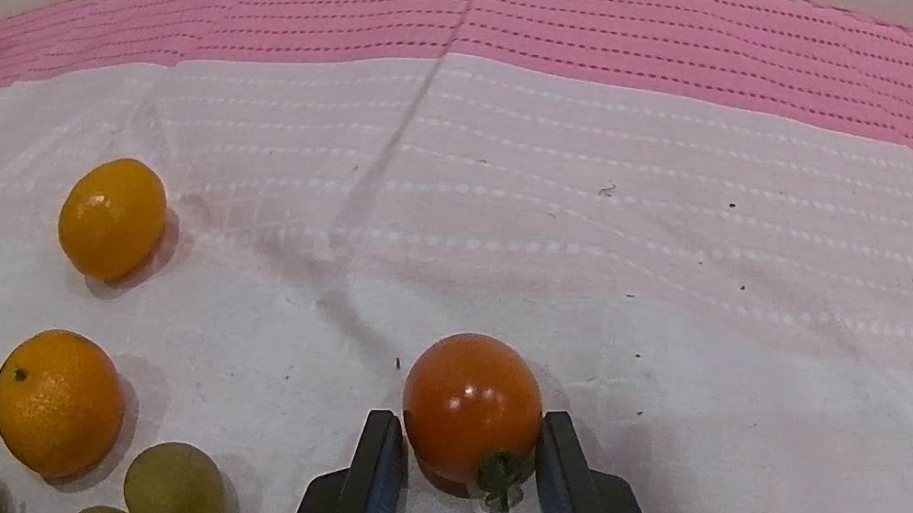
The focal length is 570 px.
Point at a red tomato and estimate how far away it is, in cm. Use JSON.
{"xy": [473, 405], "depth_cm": 10.6}
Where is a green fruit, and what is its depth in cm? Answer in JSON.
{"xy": [173, 484], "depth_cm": 10.2}
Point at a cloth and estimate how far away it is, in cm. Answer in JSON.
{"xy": [826, 284], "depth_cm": 15.5}
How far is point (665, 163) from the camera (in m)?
0.192
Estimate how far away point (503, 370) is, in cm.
11.0
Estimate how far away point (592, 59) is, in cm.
24.2
